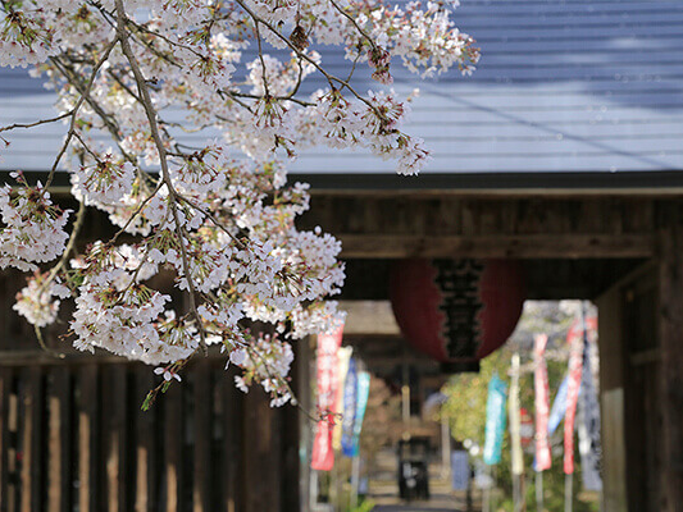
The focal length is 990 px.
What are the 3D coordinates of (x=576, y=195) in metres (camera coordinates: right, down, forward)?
(1.43, -0.37, 6.07)

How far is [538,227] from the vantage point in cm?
640

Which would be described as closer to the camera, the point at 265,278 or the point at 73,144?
the point at 265,278

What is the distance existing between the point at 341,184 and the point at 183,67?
2.16 meters

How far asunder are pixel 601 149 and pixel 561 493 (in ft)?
43.2

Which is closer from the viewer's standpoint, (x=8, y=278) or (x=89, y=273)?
(x=89, y=273)

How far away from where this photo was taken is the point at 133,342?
8.88 feet

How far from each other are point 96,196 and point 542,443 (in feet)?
40.5

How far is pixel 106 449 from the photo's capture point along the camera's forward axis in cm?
625

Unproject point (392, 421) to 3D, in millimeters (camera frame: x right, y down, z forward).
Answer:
(1667, 5397, 32369)

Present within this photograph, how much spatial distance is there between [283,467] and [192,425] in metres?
0.70

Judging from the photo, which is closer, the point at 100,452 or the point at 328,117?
the point at 328,117

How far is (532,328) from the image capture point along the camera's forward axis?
19.3 m

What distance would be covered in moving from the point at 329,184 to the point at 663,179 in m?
1.91

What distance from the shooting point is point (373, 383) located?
28.0 m

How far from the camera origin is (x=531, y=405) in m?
19.3

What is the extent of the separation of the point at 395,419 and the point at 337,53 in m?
28.4

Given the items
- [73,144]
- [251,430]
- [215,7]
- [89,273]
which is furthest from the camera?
[251,430]

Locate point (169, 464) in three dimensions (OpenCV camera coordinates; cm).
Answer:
(-108, 131, 625)

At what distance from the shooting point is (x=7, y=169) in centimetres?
566

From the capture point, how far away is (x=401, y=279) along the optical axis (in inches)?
271

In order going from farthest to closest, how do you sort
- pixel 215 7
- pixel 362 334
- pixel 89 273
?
pixel 362 334
pixel 215 7
pixel 89 273

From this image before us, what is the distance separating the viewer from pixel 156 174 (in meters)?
5.52
